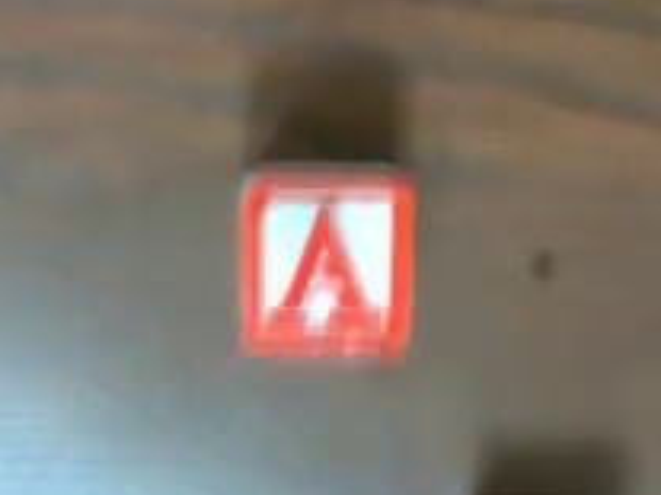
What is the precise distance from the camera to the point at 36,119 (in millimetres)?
204

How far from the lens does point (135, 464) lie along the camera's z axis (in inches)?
8.45

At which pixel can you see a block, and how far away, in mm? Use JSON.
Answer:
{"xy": [327, 266], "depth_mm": 182}

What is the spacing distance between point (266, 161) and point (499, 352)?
0.063m

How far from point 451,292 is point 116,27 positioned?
8.5cm

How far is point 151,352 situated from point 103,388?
0.041 feet

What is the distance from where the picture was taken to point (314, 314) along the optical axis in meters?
0.183

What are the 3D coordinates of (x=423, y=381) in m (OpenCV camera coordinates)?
(0.019, 0.028, 0.218)

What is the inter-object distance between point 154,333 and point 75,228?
0.088 feet

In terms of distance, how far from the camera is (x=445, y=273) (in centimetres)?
21.6

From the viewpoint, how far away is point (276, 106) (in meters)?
0.208

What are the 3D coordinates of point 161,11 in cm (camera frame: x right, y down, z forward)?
(-3.3, -4.5, 20.3)

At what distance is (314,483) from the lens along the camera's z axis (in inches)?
8.62

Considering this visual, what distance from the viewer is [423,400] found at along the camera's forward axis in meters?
0.219

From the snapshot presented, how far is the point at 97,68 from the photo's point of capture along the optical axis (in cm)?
20.4
